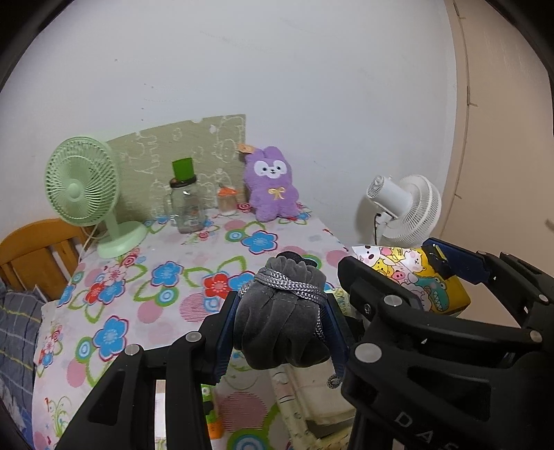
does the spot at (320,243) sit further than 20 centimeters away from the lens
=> yes
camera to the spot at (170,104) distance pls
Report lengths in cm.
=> about 44.1 centimeters
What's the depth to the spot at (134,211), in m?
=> about 0.562 meters
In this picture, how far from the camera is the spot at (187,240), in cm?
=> about 49.1 centimeters
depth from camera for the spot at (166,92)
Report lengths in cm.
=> about 41.7 centimeters
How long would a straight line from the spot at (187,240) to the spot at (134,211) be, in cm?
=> about 26.5 centimeters
